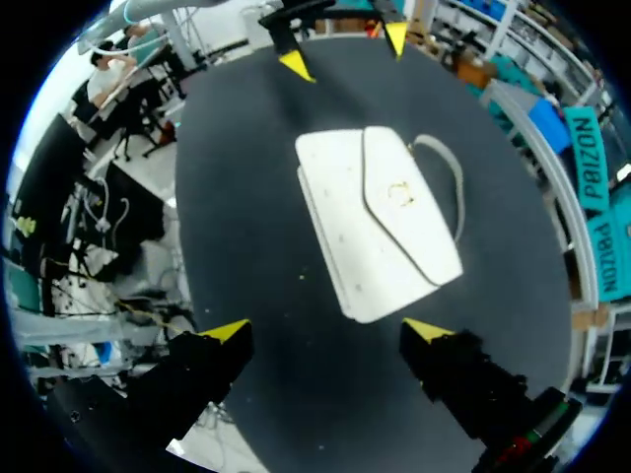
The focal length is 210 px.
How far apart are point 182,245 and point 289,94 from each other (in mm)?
316

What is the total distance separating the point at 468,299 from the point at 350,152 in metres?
0.235

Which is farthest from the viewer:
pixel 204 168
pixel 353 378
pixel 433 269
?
pixel 204 168

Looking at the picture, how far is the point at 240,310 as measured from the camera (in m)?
0.219

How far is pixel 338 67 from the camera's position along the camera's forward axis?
33.8 cm

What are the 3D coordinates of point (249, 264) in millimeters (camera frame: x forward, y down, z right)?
(232, 23, -89)

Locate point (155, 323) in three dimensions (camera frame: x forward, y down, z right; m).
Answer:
(0.703, 0.379, -0.821)

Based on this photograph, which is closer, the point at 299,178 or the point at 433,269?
the point at 433,269

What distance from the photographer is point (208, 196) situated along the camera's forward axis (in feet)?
0.837

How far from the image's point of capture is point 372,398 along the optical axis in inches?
7.63

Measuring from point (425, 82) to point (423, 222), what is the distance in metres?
0.407

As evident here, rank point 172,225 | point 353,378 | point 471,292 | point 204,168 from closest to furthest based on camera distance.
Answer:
point 353,378 < point 471,292 < point 204,168 < point 172,225

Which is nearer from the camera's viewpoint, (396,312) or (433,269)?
(433,269)

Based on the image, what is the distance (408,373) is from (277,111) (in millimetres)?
430

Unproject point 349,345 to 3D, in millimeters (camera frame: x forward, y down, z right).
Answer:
(211, 111, 26)

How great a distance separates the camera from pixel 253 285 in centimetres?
22.7

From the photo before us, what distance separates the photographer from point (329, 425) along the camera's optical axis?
0.603ft

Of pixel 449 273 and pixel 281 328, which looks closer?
pixel 449 273

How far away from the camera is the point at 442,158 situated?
274 millimetres

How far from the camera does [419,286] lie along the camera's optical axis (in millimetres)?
173

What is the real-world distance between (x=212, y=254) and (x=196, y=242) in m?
0.032

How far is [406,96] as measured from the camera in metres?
0.314

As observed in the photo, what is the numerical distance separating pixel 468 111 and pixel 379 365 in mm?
519
